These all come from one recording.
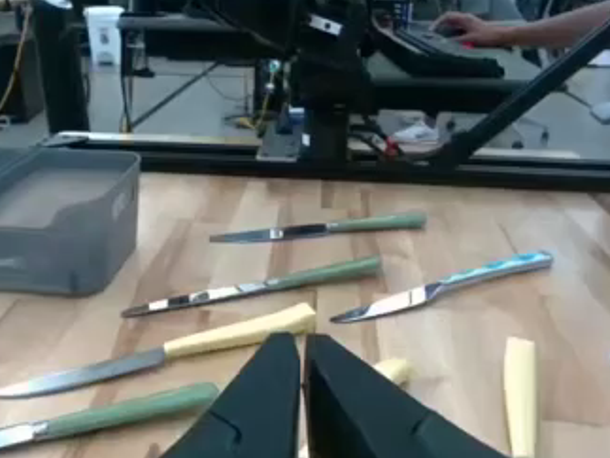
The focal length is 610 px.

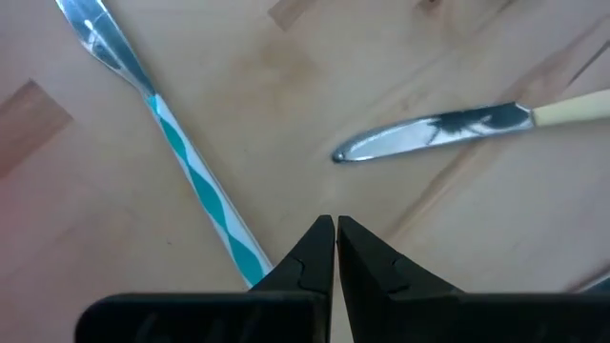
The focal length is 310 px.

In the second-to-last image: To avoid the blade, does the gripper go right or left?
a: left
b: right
b

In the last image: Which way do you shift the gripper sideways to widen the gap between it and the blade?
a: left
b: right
a

